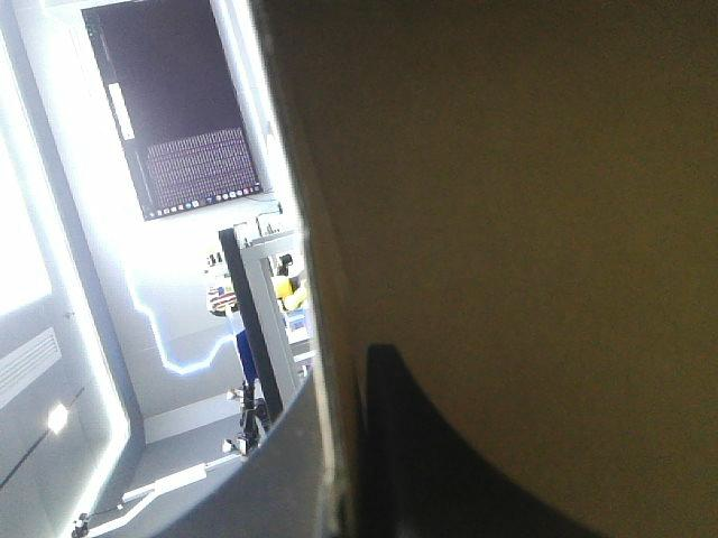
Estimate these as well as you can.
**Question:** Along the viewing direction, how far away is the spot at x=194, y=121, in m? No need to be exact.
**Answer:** 3.2 metres

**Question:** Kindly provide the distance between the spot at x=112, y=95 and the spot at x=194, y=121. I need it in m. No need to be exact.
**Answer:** 0.4 metres

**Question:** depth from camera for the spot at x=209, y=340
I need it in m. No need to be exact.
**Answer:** 4.4 metres

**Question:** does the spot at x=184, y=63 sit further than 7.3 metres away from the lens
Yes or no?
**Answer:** no

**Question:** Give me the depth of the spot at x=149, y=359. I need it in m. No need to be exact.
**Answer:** 4.3 metres

